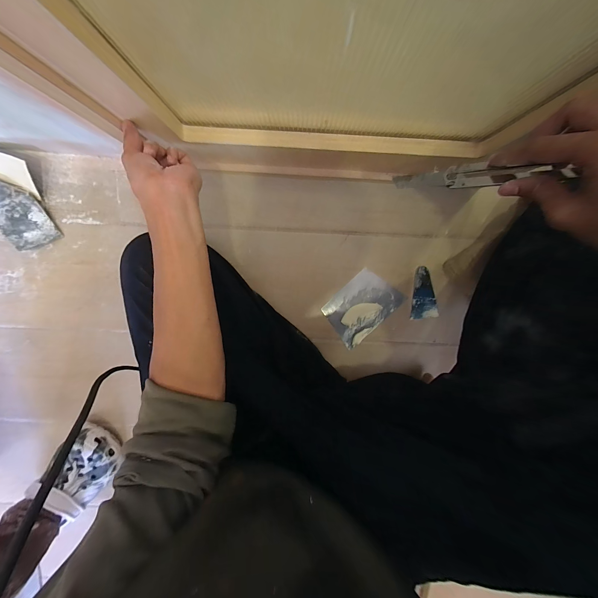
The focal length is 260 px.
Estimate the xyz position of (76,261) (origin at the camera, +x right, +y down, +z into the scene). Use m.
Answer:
(-0.407, -0.068, 0.468)

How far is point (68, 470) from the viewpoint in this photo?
19.34 inches

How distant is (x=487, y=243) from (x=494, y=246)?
0.055ft

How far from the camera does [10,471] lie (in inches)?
21.83

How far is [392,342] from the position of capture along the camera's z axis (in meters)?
0.494

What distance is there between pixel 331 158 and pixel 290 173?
7.0 cm

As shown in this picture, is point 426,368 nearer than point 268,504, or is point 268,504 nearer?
point 268,504

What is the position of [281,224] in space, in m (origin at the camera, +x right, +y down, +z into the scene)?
(-0.030, -0.131, 0.451)

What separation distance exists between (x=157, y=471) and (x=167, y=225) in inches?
8.67

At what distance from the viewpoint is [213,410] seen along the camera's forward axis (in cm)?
26.8

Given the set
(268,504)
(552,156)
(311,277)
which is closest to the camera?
(552,156)

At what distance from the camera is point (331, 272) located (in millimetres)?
472

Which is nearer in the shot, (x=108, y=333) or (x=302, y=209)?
(x=302, y=209)

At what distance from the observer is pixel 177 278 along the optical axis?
0.851 ft

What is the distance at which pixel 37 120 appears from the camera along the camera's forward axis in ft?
1.071

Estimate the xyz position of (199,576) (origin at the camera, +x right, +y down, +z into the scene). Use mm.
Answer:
(-77, 213, 197)

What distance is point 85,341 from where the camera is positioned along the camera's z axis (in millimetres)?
482

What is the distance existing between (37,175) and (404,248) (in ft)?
2.140

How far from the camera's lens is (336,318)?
48.7 cm

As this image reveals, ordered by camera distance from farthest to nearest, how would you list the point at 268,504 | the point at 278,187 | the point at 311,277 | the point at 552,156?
the point at 311,277 → the point at 278,187 → the point at 268,504 → the point at 552,156

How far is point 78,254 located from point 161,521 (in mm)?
472

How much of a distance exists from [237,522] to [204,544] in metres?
0.038

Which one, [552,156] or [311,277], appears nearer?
[552,156]
